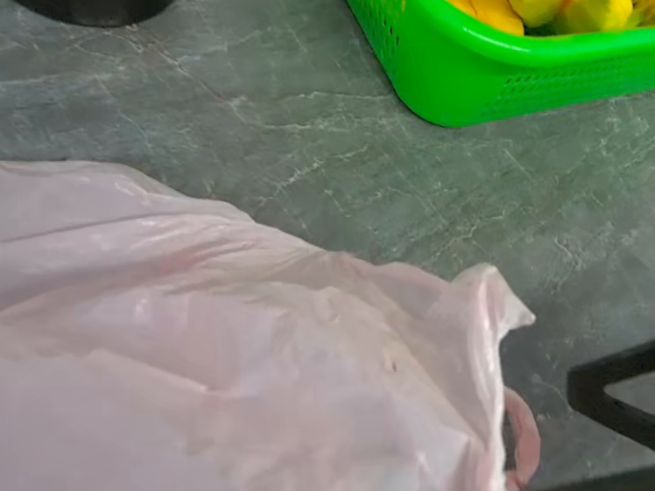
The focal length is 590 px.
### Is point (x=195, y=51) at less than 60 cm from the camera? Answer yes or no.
yes

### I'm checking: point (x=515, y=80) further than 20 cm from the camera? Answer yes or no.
yes

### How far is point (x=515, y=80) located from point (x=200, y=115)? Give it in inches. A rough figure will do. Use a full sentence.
Measured point to point, point (x=515, y=80) and point (x=200, y=115) are 7 in apart.

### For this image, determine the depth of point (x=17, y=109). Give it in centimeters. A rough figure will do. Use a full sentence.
Along the camera's viewing axis, point (x=17, y=109) is 31 cm out.

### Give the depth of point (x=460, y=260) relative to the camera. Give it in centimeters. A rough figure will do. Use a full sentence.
The camera sees point (x=460, y=260) at a depth of 32 cm.

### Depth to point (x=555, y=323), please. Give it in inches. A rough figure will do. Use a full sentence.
In camera coordinates, point (x=555, y=323) has a depth of 12 in.

